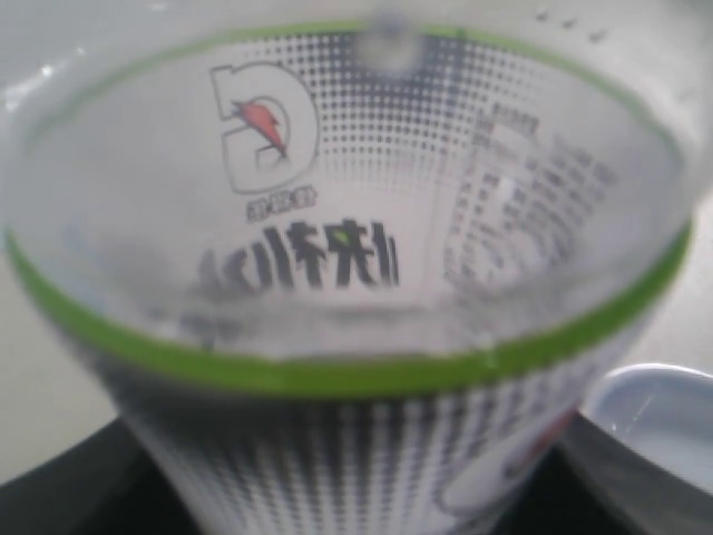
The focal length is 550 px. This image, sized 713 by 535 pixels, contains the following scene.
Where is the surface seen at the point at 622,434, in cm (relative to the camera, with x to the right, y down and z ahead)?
(8.1, 5.8, 16.8)

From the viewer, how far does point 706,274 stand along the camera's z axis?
0.214 meters

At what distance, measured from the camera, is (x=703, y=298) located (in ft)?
0.674

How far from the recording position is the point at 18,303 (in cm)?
28.2

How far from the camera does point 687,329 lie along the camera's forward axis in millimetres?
196

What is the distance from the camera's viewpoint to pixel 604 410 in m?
0.172

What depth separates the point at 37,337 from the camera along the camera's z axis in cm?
25.9

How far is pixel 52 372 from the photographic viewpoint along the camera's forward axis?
0.782ft

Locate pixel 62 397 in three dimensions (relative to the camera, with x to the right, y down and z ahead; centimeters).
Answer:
(-11.9, 6.3, 22.7)

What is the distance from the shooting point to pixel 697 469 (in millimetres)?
158

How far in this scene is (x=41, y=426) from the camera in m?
0.217

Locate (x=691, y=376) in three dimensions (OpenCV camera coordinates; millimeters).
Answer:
(103, 41, 169)
